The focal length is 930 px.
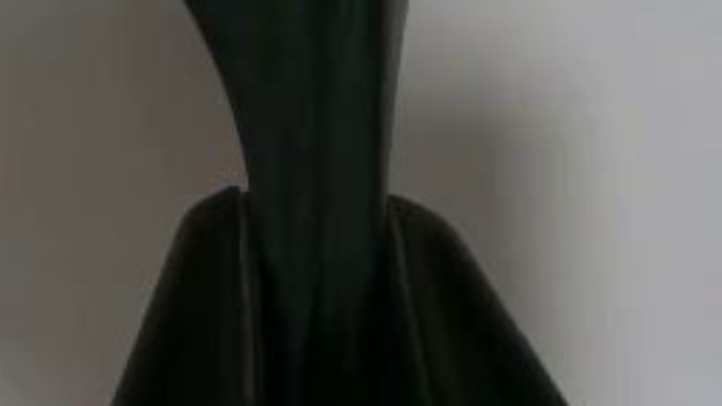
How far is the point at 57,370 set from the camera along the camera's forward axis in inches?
6.76

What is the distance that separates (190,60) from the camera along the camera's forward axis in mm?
174

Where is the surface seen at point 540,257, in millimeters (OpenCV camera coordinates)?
(33, 11, 180)

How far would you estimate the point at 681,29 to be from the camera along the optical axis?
0.601 ft

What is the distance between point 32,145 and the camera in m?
0.172

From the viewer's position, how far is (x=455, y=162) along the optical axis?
17.7 cm

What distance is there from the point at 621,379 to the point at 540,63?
0.205 ft

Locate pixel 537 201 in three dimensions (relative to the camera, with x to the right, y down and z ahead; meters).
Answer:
(0.033, 0.000, 0.180)

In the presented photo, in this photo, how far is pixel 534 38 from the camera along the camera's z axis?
0.180 meters

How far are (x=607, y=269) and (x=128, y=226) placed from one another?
92mm

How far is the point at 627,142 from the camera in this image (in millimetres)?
182

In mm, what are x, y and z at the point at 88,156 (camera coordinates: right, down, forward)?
(-53, -9, 173)

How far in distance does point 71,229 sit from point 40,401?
0.113ft

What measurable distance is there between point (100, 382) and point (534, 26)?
10.8cm

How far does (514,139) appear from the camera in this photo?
0.589 feet

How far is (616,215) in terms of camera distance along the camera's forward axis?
0.597 feet
